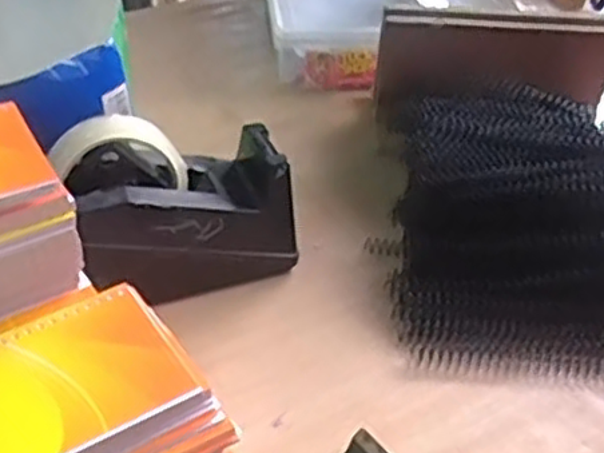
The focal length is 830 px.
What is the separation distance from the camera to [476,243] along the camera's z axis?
576 millimetres

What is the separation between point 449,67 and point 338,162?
0.124 metres

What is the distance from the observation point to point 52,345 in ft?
1.329

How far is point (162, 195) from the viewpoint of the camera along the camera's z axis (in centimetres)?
54.3

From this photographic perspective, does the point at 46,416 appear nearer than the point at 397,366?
Yes

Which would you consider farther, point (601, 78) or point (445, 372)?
point (601, 78)

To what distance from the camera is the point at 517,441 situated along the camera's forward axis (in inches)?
19.65

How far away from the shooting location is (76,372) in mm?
397

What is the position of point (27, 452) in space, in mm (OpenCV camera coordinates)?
(-120, 99, 364)

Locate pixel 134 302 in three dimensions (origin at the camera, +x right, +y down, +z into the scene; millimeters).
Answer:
(-87, 39, 430)

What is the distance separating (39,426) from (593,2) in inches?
30.15

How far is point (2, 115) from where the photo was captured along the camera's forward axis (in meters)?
0.437

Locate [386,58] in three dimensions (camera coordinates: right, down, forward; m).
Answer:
(0.075, -0.148, 0.728)

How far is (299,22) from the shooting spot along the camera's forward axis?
819 millimetres

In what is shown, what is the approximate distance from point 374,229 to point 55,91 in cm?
25.8

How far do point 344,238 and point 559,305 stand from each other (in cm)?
16.8

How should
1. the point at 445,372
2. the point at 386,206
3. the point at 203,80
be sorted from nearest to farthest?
1. the point at 445,372
2. the point at 386,206
3. the point at 203,80

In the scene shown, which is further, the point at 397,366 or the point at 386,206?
the point at 386,206

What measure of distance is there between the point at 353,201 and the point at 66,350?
328 millimetres

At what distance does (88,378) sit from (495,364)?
0.894 feet

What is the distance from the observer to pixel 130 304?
1.409 ft

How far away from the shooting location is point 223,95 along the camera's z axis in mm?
824

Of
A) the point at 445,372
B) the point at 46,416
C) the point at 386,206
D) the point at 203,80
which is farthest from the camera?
the point at 203,80
